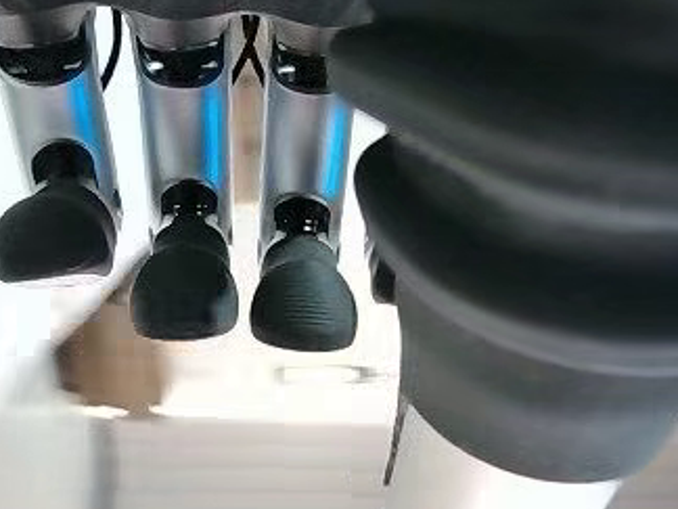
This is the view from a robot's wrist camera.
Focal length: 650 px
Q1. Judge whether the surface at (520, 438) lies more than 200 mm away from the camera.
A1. No.

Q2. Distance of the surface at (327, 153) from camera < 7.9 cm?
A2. No.

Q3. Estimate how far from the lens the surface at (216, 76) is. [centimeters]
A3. 13.0 cm.

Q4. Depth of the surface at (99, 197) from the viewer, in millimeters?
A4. 132 mm.

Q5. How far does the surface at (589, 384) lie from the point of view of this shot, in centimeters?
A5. 8.4 cm.

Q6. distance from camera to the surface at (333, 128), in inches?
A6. 5.2 in.

